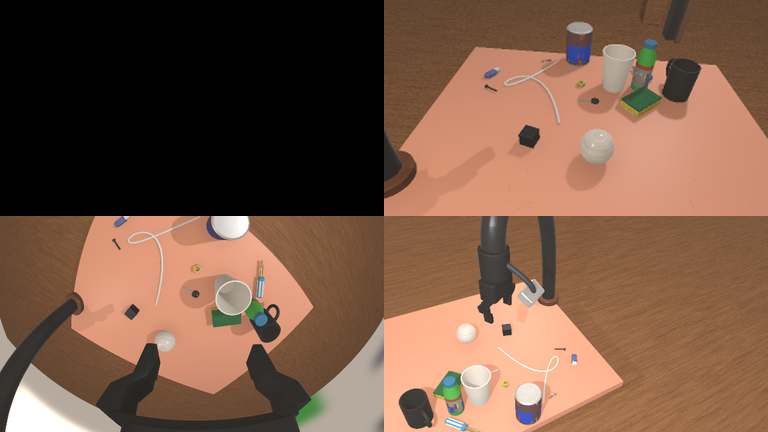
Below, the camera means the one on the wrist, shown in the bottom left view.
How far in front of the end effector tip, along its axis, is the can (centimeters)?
Around 19.4 cm to go.
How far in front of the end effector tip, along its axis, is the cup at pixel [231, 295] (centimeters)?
Around 27.6 cm to go.
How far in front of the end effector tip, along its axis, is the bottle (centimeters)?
Around 18.4 cm to go.
